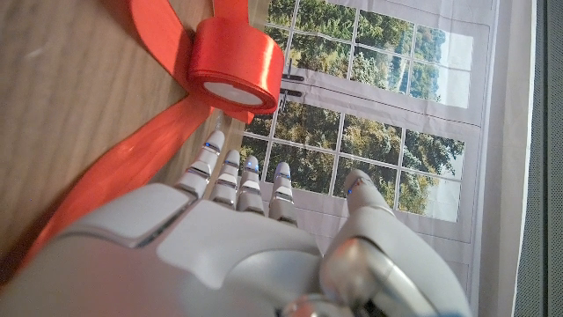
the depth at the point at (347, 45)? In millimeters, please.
615 millimeters.

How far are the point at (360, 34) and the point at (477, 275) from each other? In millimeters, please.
760 millimeters.

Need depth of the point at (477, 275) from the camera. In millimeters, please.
579 millimeters.

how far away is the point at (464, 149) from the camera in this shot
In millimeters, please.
609 millimeters.

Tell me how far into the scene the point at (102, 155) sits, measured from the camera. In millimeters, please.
104 millimeters.

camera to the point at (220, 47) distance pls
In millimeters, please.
156 millimeters.

